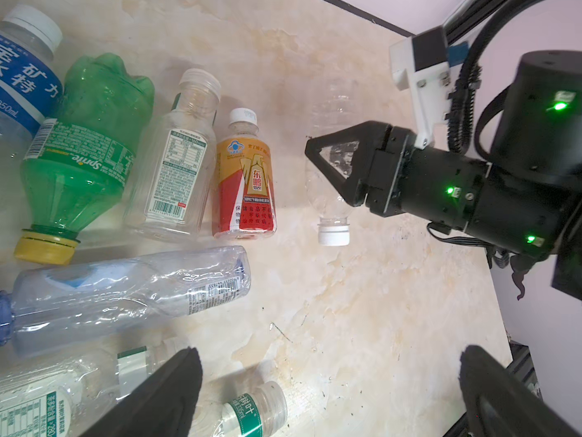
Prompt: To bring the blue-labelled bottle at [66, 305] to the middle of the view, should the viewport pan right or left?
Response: Left.

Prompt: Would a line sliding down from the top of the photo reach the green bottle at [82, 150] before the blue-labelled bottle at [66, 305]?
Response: Yes.

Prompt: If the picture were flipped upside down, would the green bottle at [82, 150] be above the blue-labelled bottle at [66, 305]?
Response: No.

